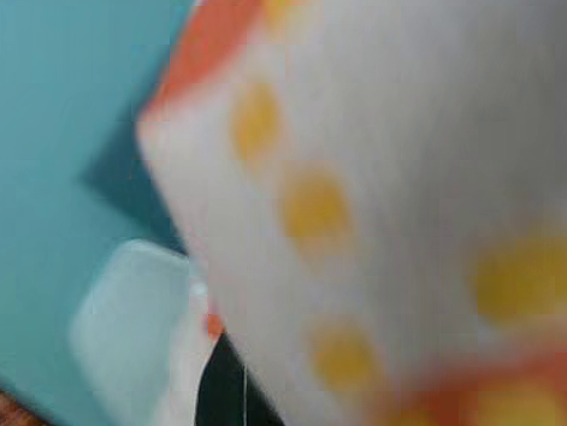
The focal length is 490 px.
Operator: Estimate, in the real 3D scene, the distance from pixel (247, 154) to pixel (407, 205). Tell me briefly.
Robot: About 0.8 inches.
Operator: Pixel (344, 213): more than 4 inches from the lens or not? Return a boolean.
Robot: False
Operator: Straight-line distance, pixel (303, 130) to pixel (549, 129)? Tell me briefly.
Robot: About 1.0 inches apart.
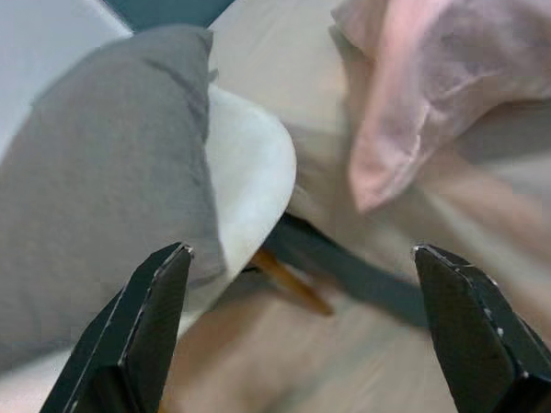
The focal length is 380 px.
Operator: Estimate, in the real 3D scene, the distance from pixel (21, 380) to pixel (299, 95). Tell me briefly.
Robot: About 16.5 inches.
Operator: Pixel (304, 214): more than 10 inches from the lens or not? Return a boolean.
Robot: True
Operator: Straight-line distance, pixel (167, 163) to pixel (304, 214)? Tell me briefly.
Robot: About 11.5 inches apart.
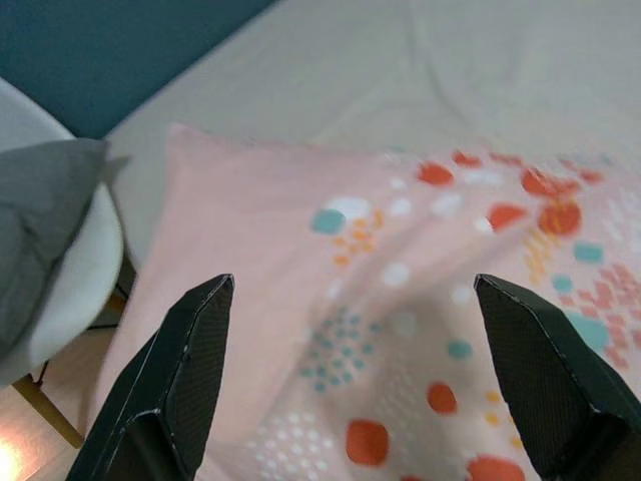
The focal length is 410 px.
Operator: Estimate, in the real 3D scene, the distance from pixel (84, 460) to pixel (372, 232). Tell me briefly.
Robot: About 10.6 inches.
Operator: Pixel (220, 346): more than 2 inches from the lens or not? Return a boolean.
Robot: True
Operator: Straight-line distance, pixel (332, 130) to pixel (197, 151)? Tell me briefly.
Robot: About 10.4 inches apart.
